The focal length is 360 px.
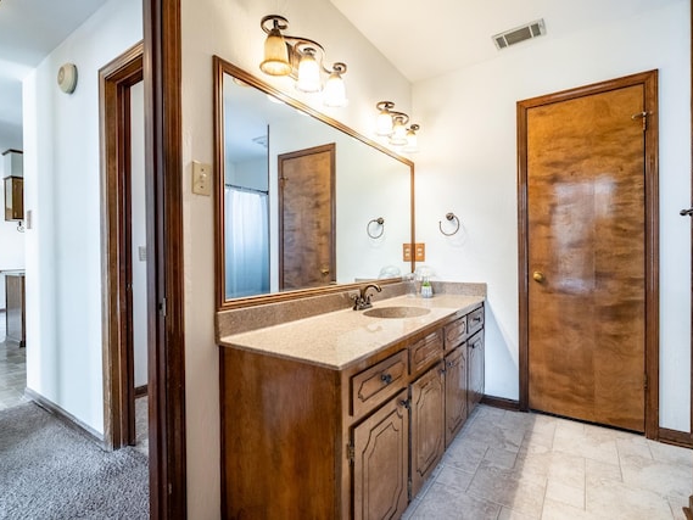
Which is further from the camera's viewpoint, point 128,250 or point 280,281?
point 128,250

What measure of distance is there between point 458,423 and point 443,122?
211 cm

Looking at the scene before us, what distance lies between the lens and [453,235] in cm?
268

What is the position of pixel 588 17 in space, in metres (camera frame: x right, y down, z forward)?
(1.45, -1.45, 2.07)

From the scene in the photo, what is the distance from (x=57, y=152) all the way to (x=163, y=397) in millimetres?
2050

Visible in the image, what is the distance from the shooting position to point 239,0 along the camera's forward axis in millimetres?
1464

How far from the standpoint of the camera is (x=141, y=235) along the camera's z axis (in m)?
2.60

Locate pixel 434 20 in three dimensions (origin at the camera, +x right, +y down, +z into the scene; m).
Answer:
(0.52, -1.43, 2.10)

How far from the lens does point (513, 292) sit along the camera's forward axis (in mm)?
2441

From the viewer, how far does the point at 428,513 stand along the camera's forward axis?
4.86 feet

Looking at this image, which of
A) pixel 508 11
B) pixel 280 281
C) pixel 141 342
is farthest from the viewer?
pixel 141 342

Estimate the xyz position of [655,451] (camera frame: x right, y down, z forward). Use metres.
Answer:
(1.70, 1.05, 1.90)

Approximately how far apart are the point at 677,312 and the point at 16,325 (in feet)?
20.7

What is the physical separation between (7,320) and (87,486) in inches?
165

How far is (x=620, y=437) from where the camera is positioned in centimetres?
205

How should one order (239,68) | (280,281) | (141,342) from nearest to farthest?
(239,68) → (280,281) → (141,342)

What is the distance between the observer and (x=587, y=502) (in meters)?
1.52

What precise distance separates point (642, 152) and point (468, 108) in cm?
113

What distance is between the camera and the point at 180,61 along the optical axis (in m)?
1.25

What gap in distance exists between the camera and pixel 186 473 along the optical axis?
126 cm

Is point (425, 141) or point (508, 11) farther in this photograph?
point (425, 141)

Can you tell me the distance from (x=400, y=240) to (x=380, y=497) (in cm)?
179

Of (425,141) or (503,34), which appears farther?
(425,141)
